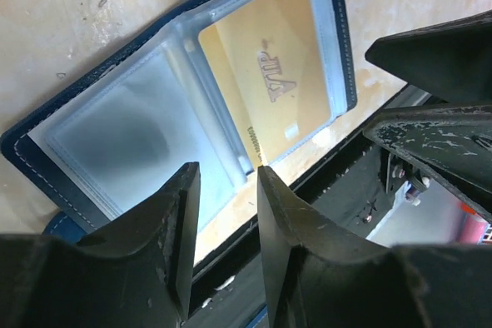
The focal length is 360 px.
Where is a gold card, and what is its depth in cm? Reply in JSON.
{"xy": [260, 44], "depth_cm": 15.5}
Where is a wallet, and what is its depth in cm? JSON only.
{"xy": [228, 82], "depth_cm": 15.5}
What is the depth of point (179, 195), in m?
0.105
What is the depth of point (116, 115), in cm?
13.2
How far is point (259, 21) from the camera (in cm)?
14.9
